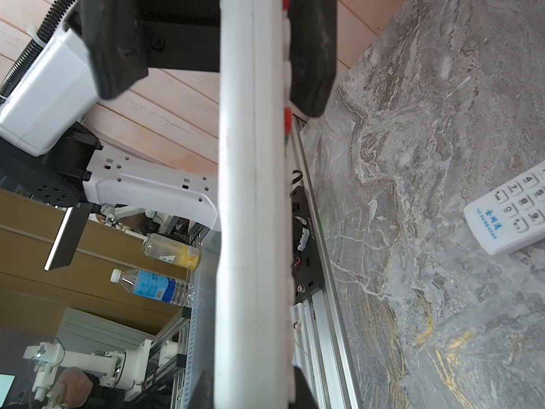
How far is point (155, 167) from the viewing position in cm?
40.3

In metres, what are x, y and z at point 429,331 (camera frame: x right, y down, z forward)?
(0.147, 0.113, 0.292)

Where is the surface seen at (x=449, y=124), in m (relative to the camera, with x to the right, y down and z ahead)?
(0.196, -0.084, 0.358)

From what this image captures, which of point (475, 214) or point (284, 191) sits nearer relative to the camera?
point (284, 191)

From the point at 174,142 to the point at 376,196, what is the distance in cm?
51.4

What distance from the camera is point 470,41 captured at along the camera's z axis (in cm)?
37.5

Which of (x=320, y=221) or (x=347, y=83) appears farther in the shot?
(x=347, y=83)

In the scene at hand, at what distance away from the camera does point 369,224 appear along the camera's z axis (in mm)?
399

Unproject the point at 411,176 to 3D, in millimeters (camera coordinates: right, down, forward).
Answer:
(163, -30, 373)

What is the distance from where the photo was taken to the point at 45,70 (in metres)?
0.241

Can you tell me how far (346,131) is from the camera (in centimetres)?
51.5

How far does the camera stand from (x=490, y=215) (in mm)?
267

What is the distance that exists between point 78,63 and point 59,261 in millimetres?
753

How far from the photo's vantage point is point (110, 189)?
0.371 m

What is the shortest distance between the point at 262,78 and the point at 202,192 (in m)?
0.351

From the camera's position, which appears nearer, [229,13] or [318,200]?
[229,13]

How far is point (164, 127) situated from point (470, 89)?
0.590 metres

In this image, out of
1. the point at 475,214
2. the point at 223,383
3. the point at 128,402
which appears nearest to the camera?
the point at 223,383

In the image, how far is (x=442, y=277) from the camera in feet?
0.990

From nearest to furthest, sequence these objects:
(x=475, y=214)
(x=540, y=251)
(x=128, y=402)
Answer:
1. (x=540, y=251)
2. (x=475, y=214)
3. (x=128, y=402)

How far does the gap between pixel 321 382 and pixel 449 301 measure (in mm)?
180

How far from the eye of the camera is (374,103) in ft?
1.579

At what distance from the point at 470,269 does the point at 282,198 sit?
284 mm
